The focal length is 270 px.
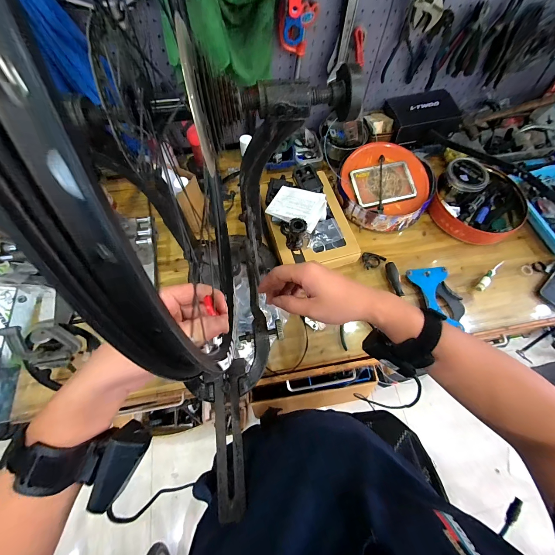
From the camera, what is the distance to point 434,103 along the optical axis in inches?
32.40

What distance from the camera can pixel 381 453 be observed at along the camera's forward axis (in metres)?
0.327

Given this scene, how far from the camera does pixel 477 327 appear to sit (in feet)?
2.498

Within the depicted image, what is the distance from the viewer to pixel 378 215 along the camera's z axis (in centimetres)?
76.7

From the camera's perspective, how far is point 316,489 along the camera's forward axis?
0.881ft

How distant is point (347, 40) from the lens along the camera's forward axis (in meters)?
0.667

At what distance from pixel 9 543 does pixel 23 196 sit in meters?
0.307

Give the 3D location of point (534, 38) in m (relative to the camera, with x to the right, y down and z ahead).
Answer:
(0.754, -0.703, 0.729)

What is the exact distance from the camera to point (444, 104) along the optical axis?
822 millimetres

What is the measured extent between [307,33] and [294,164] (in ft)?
1.121

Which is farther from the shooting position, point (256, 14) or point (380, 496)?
point (256, 14)

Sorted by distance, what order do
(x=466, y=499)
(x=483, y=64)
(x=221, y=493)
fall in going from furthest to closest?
(x=466, y=499) → (x=483, y=64) → (x=221, y=493)

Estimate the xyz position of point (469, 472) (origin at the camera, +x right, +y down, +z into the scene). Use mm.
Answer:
(807, 810, 1144)

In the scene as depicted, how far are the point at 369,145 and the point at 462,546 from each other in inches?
34.79

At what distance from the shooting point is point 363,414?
46.1cm

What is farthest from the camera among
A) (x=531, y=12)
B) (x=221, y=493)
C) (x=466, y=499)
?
(x=466, y=499)

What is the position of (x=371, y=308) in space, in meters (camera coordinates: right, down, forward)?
(0.106, 0.033, 0.301)

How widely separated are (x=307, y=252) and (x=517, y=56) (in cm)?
89.9

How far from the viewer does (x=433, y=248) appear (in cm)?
81.2

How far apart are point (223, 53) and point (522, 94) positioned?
1028 millimetres

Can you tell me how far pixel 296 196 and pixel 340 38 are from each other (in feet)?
1.356

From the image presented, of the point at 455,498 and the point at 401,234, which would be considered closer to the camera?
the point at 401,234

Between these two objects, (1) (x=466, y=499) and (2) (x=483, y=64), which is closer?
(2) (x=483, y=64)
